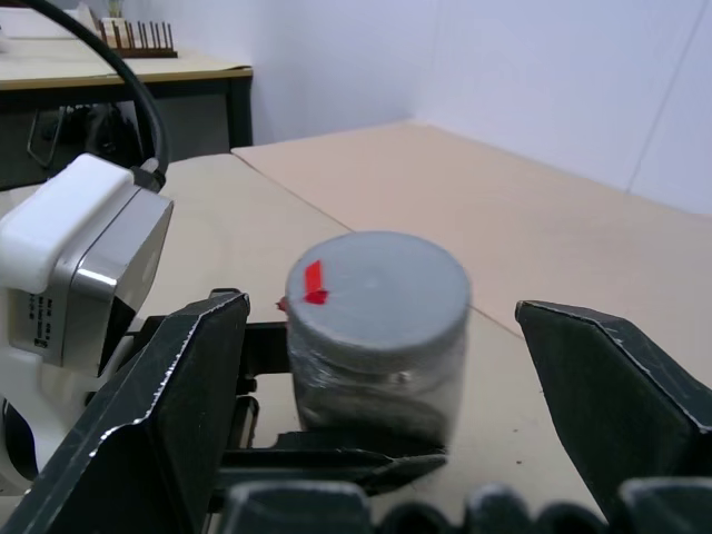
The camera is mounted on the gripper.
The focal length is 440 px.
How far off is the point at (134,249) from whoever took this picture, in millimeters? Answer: I'd say 108 millimeters.
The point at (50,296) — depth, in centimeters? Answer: It's about 9.8 centimeters away.
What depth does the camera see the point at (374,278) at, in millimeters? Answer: Looks like 124 millimeters.
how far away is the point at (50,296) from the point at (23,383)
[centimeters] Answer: Around 3.1 centimeters, point to point.
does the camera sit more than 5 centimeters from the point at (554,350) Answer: yes
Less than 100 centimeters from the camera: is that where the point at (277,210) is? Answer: yes
